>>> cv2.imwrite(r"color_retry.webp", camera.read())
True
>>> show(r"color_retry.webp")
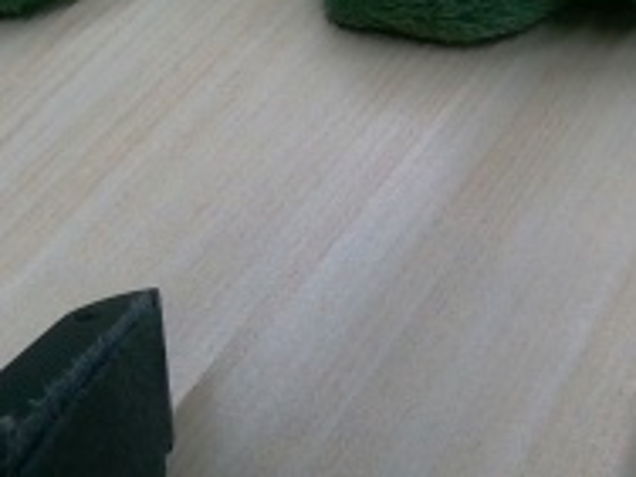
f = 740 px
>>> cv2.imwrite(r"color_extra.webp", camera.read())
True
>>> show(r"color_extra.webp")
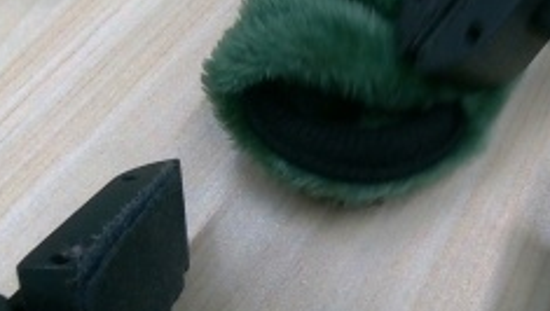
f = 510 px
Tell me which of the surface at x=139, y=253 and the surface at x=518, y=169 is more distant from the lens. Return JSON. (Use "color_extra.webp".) {"result": "surface at x=518, y=169"}
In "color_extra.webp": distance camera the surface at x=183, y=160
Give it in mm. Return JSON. {"result_mm": 118}
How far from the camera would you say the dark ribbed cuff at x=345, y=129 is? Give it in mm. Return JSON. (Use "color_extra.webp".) {"result_mm": 96}
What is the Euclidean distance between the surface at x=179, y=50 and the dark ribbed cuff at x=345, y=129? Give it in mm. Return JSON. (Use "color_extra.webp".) {"result_mm": 57}
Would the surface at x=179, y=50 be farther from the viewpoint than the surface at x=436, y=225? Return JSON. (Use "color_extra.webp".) {"result": true}
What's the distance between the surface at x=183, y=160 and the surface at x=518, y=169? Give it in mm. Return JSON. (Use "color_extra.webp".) {"result_mm": 75}
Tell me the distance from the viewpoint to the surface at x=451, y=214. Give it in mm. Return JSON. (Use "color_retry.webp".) {"result_mm": 120}
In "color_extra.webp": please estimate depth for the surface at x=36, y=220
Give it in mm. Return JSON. {"result_mm": 114}
